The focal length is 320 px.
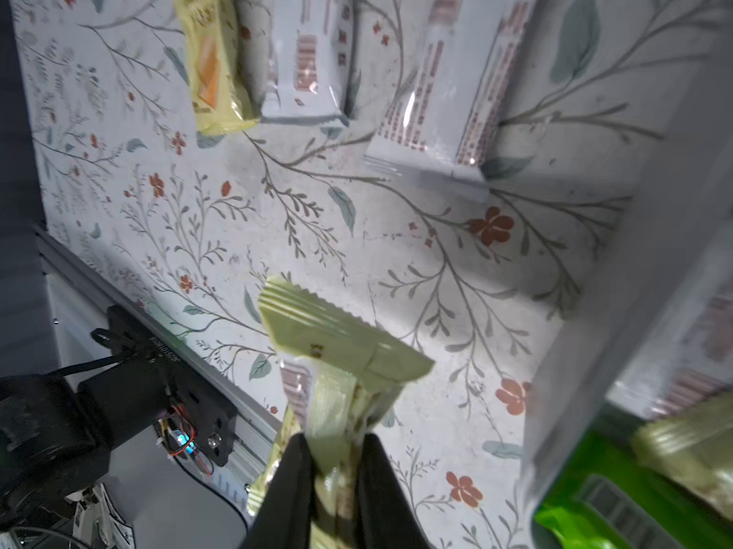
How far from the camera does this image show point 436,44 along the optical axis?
0.11 m

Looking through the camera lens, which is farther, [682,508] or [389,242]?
[389,242]

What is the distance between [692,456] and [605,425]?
0.02 m

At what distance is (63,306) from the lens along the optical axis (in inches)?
15.99

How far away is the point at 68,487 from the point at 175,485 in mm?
167

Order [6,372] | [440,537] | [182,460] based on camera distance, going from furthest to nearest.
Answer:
[6,372], [182,460], [440,537]

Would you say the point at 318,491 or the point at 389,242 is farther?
the point at 389,242

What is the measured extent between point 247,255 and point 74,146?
245 millimetres

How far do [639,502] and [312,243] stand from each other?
0.524ft

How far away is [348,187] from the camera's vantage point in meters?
0.16

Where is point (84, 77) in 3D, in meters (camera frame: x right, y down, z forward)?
(-0.244, -0.159, 0.250)

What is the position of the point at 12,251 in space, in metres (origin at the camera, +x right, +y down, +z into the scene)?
(-0.471, -0.029, 0.379)

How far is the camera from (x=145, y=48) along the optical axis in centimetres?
20.8

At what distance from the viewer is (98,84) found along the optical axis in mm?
244

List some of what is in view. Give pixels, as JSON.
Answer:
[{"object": "pale yellow pillow-shaped foil packet", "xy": [341, 355]}]

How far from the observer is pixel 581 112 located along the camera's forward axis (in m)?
0.12

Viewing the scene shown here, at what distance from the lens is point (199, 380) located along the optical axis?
0.27m

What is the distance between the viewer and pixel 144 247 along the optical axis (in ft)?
0.89
